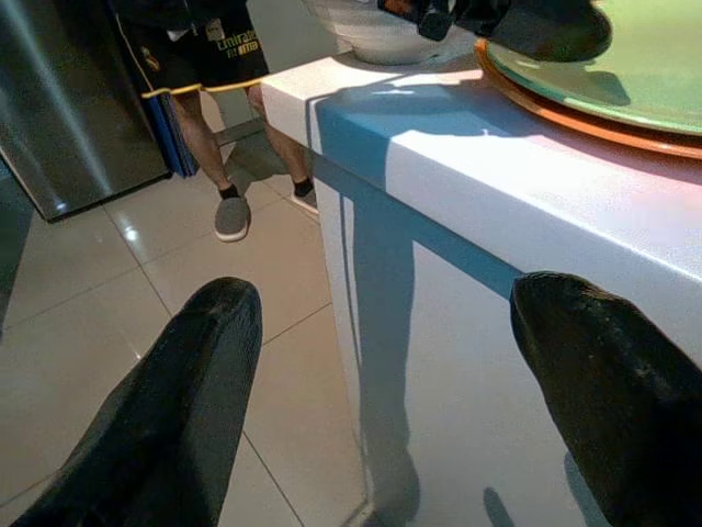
Depth of the spot at pixel (417, 179) from the viewer? Tell me briefly.
=> That's 0.232 metres.
Give the depth of the spot at pixel (358, 387) relative to the camera. Tell me briefly.
=> It's roughly 0.522 metres from the lens.
What's the range from the camera to the spot at pixel (682, 31)? Tell me briefly.
=> It's roughly 0.268 metres from the lens.
